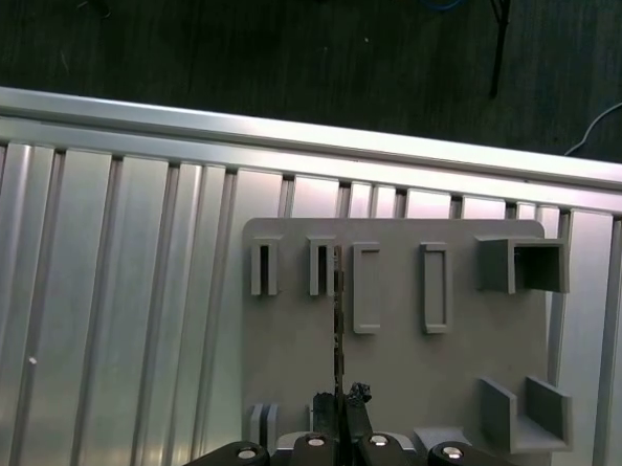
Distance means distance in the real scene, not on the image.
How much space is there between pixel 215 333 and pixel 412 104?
3.391 feet

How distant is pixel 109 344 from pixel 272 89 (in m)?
0.987

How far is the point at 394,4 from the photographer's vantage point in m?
1.175

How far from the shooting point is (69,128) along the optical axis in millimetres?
284

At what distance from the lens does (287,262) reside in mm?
279

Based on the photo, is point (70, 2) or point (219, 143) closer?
point (219, 143)

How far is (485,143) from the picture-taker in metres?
1.158

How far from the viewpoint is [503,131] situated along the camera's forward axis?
1.162m

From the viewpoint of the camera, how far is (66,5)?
3.801 feet

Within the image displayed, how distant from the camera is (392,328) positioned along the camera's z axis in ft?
0.915

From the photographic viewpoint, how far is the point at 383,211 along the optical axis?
290 mm

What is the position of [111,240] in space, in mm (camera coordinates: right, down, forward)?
(-136, 5, 282)

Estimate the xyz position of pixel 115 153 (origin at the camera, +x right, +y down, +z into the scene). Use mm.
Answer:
(-134, -55, 284)

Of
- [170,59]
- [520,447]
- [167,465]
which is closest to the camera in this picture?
[520,447]

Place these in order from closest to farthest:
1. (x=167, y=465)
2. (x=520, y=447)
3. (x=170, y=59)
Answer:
(x=520, y=447) < (x=167, y=465) < (x=170, y=59)

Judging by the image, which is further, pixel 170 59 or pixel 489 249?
pixel 170 59

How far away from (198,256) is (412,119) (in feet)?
3.267

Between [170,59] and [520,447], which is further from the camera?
[170,59]

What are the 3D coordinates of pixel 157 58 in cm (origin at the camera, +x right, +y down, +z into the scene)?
(-42.6, -48.6, 114.7)

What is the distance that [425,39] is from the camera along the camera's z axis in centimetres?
117.2

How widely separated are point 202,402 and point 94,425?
7.4 centimetres

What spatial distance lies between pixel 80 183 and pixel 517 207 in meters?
0.306

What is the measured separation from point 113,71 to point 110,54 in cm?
4.9
